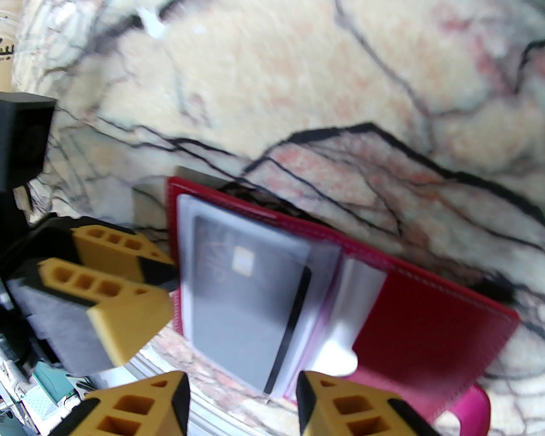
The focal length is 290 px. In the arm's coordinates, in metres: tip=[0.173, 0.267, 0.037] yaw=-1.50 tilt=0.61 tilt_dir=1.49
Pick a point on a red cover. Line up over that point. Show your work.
Red cover: pixel (430, 337)
Spot straight below the gripper: (282, 327)
Gap right in the image ≈ 0.057 m
Gap up in the image ≈ 0.012 m (as if seen from straight overhead; perspective puts the point's pixel below the landing spot)
Image right, in the arm's axes = (cos(yaw), sin(yaw)) = (cos(-1.50), sin(-1.50)) = (0.071, -0.997)
Image up, in the arm's axes = (-sin(yaw), cos(yaw)) = (0.997, 0.071)
Move = gap right × image right + gap up × image up = 0.057 × (0.071, -0.997) + 0.012 × (0.997, 0.071) = (0.016, -0.056) m
Target = tip + move = (0.173, 0.267) + (0.016, -0.056) = (0.189, 0.211) m
Distance to move = √(0.016² + (-0.056)²) = 0.058 m
Already lined up (within 0.02 m)? 0.058 ≥ 0.02, so no
